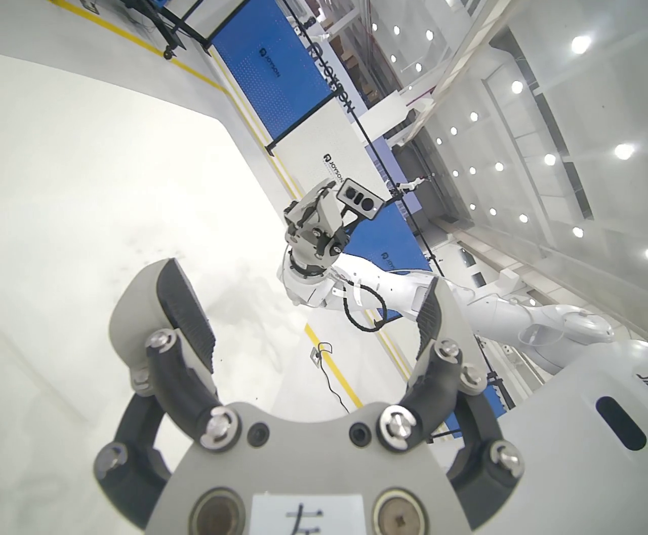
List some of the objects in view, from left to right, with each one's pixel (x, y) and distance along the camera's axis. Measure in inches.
1. blue partition panel: [281, 80], 101.3 in
2. white partition panel: [325, 146], 108.7 in
3. blue partition panel: [387, 240], 117.6 in

